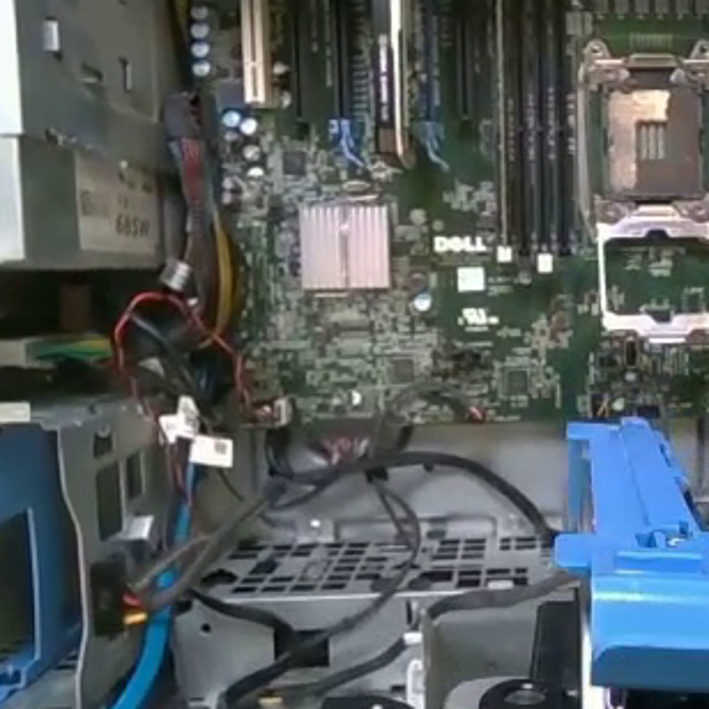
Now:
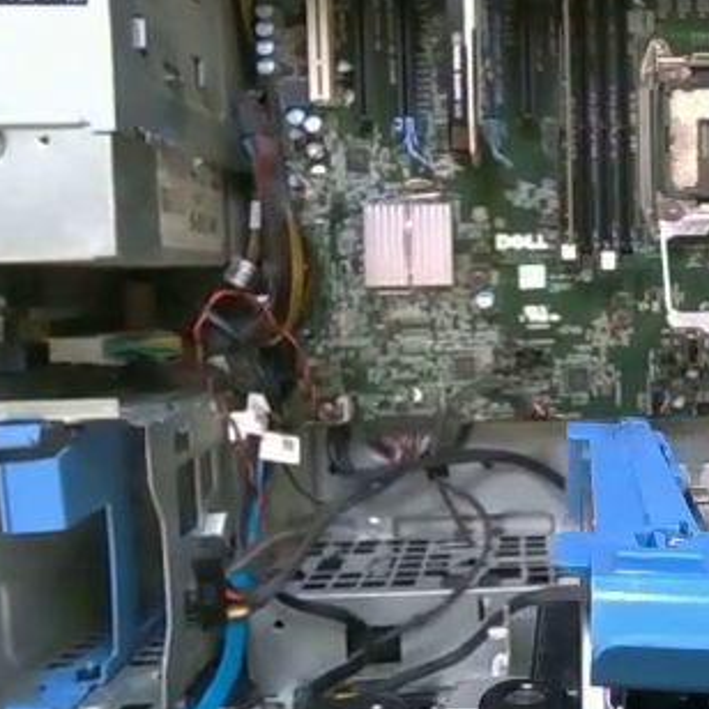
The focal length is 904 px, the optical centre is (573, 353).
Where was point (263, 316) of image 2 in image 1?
[192, 320]
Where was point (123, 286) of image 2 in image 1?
[56, 288]
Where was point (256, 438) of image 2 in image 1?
[187, 441]
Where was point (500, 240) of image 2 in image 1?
[439, 242]
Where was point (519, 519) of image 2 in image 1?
[461, 521]
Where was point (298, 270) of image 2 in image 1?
[225, 273]
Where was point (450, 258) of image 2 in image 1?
[386, 261]
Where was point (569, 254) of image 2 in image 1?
[505, 256]
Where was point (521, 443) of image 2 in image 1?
[461, 445]
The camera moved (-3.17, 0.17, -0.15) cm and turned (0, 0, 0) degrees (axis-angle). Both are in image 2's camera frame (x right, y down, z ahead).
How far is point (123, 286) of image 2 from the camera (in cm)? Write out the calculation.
Match in image 1: (56, 288)
Lens distortion: small
With the camera's turn undone = (56, 288) rotated by (0, 0, 0) degrees = (56, 288)
Disparity in x = 56 - 123 = -67 px
Pixels from centre = 56 - 573 = -517 px
Depth = (focal length · move right - pixels from centre · move ahead) / disparity = (904 · (-3.17) - (-517) · (-0.15)) / (-67) = (-2865.68 - 77.55) / (-67) = -2943.23 / (-67) = 43.9 cm
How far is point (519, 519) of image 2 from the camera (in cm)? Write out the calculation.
Match in image 1: (461, 521)
Lens distortion: small
With the camera's turn undone = (461, 521) rotated by (0, 0, 0) degrees = (461, 521)
Disparity in x = 461 - 519 = -58 px
Pixels from centre = 461 - 573 = -112 px
Depth = (focal length · move right - pixels from centre · move ahead) / disparity = (904 · (-3.17) - (-112) · (-0.15)) / (-58) = (-2865.68 - 16.8) / (-58) = -2882.48 / (-58) = 49.7 cm
